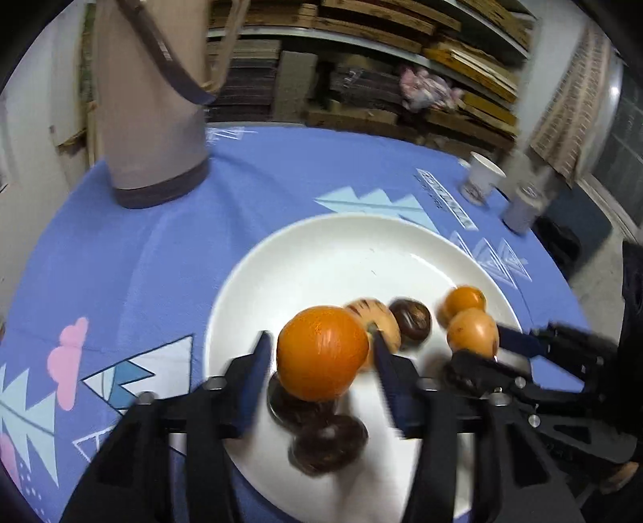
Q: is pixel (129, 225) nearer to camera compared to pixel (333, 167)
True or false?
A: True
Q: How far back from the lens is the orange located at (322, 352)? Use inches.
A: 3.8 in
Q: Pixel (288, 306): less than 20 in from camera? True or false?
A: True
